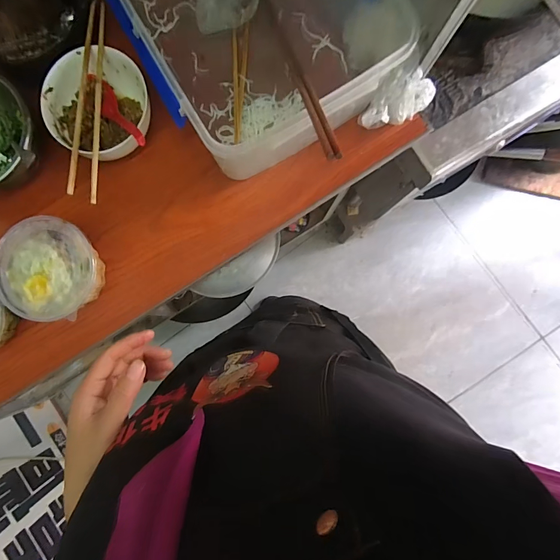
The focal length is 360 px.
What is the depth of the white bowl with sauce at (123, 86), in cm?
53.5
